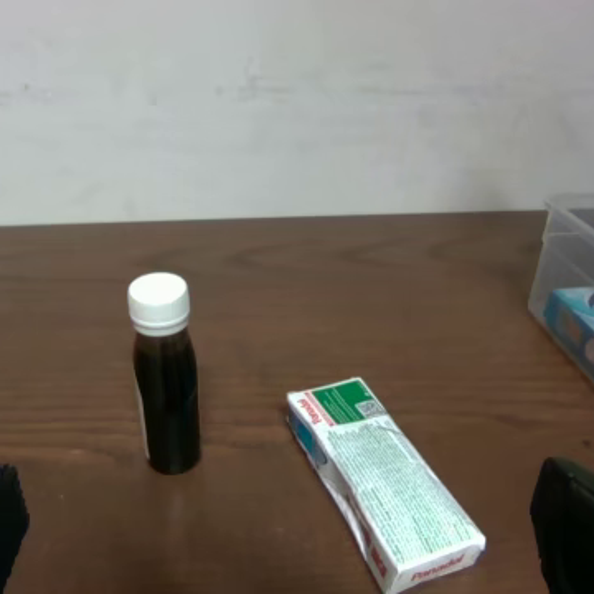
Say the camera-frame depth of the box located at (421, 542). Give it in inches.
9.5 in
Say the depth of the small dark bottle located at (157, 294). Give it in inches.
10.2 in
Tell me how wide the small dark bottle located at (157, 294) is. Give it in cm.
3.0 cm
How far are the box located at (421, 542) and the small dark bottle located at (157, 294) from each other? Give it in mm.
167 mm
